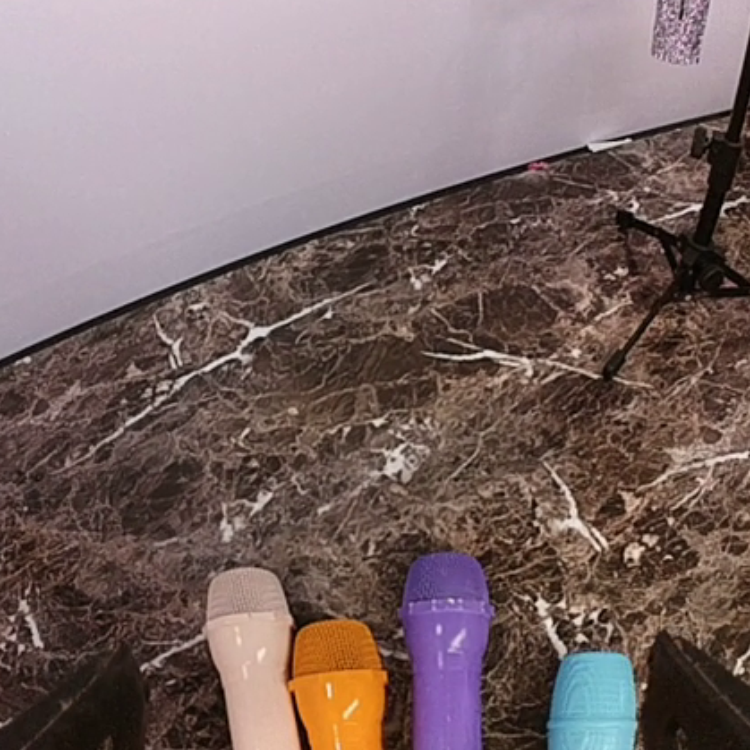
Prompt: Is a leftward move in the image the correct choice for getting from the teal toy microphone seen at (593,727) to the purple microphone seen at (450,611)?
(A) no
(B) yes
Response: (B)

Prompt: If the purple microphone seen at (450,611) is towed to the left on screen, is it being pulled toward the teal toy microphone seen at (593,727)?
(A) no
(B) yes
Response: (A)

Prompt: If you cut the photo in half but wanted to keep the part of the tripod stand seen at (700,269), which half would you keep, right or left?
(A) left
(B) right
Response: (B)

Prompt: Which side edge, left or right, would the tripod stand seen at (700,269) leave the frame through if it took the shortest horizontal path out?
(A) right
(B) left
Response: (A)

